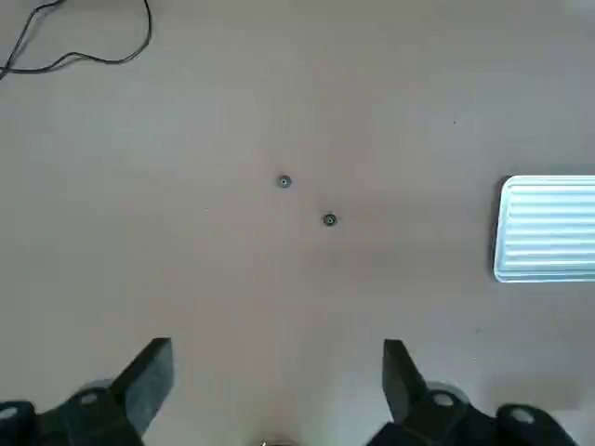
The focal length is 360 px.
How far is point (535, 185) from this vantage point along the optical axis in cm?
64.3

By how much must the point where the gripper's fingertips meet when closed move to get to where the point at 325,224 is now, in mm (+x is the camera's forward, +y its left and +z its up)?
(484, -56, 57)

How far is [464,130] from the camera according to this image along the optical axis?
2.044 ft

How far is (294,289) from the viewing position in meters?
0.659

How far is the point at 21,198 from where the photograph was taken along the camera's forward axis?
0.605 metres

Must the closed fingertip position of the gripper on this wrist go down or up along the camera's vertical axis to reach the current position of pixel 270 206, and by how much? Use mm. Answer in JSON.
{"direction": "up", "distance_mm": 88}

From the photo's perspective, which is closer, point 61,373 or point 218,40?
point 218,40

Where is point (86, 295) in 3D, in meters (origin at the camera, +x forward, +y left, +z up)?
(0.641, 0.380, -0.120)

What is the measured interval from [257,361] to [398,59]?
59.3 centimetres

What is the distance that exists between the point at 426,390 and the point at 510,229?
65.6 centimetres

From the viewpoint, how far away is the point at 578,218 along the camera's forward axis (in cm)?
66.0

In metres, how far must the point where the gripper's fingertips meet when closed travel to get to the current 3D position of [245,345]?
0.552

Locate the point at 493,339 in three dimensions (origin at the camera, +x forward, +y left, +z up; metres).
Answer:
(0.698, -0.379, -0.218)

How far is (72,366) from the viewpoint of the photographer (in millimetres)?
664

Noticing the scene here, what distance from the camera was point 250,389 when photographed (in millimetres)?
691

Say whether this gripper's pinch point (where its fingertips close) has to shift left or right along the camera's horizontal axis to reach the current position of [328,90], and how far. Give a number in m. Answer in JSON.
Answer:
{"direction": "right", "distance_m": 0.057}

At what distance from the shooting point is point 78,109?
0.585m

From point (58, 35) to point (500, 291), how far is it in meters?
0.881

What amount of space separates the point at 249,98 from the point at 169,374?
53.2 cm

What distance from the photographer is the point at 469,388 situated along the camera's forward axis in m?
0.715

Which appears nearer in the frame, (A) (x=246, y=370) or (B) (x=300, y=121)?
(B) (x=300, y=121)

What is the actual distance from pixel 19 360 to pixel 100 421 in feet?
2.504

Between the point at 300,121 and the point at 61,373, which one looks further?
the point at 61,373

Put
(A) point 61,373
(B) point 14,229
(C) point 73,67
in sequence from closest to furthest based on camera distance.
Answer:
1. (C) point 73,67
2. (B) point 14,229
3. (A) point 61,373

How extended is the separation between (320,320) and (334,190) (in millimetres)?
241

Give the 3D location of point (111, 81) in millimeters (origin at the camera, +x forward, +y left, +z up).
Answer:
(580, 305, 238)

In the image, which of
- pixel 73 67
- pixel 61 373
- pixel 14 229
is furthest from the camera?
pixel 61 373
